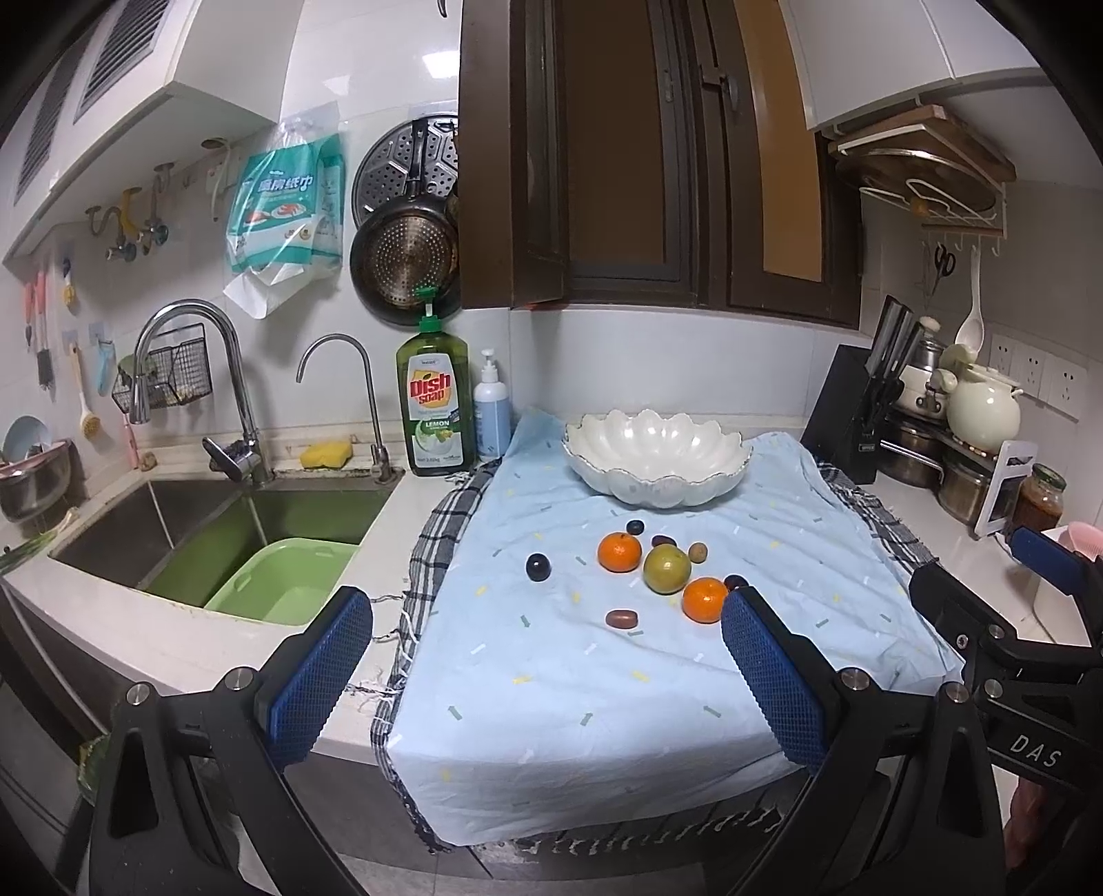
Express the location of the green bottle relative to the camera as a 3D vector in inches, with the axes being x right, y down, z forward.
(-6.5, -5.5, 23.6)
